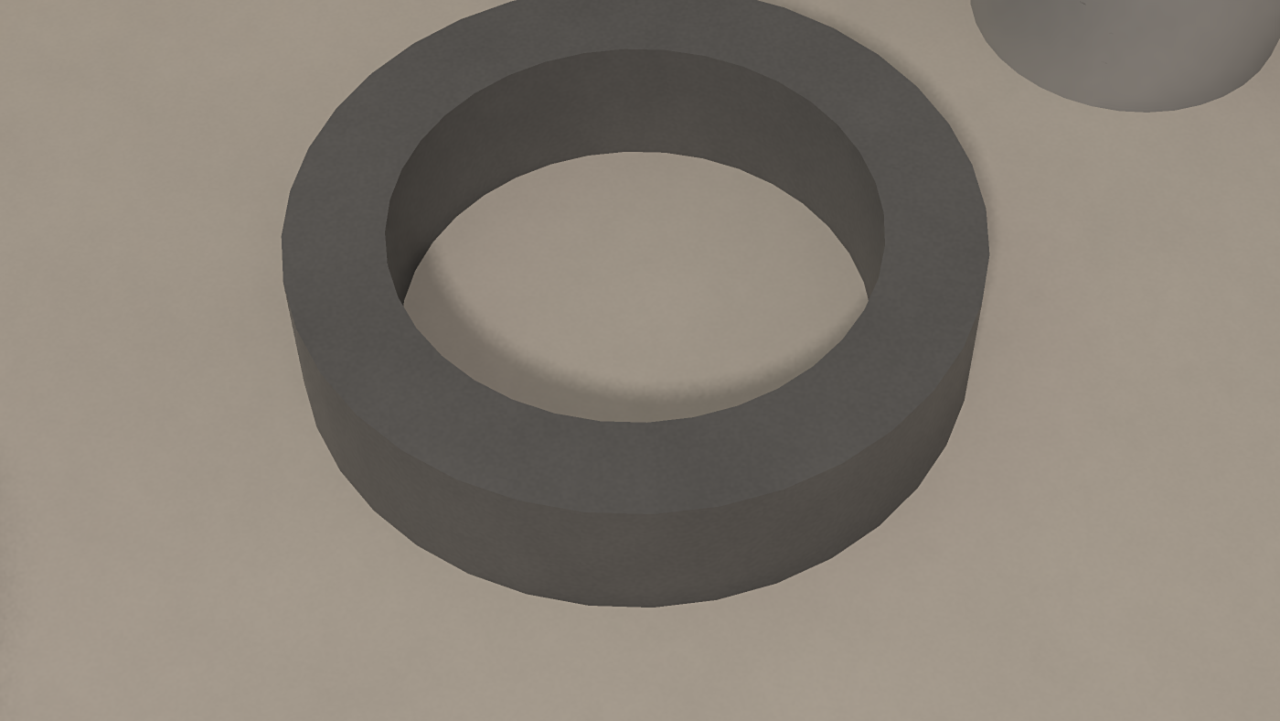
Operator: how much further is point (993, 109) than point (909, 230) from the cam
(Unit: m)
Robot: 0.05 m
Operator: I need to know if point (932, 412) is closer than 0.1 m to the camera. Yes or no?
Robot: No
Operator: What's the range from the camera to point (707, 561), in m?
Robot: 0.31 m
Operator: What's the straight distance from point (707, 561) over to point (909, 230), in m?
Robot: 0.06 m
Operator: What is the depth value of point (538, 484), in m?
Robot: 0.30 m
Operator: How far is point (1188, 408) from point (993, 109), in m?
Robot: 0.07 m
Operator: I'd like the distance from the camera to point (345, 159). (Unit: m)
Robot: 0.34 m
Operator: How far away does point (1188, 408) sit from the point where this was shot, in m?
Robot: 0.34 m
